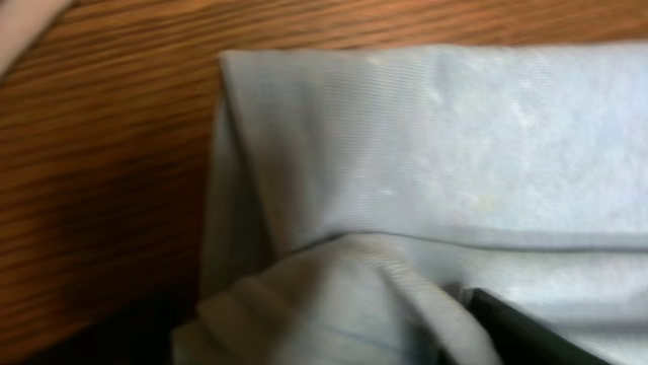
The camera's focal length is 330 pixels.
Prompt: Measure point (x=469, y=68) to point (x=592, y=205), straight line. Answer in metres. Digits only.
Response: 0.066

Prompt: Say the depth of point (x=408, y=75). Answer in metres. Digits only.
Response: 0.104

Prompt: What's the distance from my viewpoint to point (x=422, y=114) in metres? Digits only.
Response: 0.106

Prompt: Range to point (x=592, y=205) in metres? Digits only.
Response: 0.115

